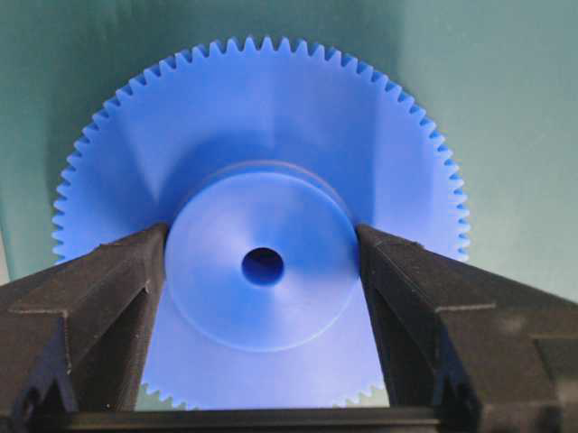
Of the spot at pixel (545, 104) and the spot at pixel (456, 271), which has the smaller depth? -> Looks like the spot at pixel (456, 271).
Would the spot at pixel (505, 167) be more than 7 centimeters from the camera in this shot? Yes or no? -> yes
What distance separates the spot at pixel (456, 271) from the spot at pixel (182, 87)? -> Somewhere around 8.5 centimeters.
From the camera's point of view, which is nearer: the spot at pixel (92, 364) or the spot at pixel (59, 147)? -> It's the spot at pixel (92, 364).
